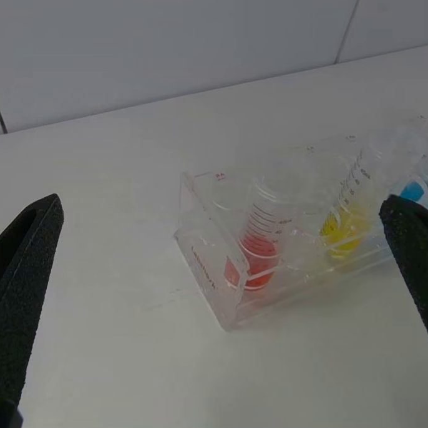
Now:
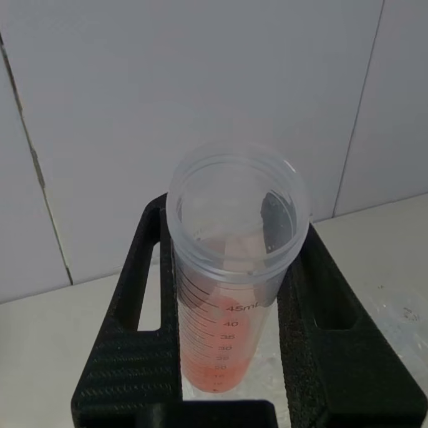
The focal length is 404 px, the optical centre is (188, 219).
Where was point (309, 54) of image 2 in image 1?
out of view
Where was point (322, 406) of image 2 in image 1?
on the gripper
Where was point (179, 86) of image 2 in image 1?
out of view
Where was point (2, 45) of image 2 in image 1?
out of view
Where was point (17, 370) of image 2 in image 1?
out of view
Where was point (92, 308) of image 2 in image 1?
[36, 161]
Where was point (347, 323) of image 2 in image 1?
on the gripper
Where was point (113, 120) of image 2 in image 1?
out of view
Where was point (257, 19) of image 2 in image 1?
out of view
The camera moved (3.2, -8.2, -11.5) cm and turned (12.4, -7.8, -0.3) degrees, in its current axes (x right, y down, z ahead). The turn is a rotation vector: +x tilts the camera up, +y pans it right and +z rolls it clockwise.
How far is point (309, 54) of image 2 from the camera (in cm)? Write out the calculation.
Same point in image 1: out of view, so can't triangulate
Depth by eye ≈ 44.6 cm
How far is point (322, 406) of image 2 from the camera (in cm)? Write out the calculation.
Same point in image 1: it moves with the camera, so can't triangulate
Depth by eye ≈ 6.6 cm
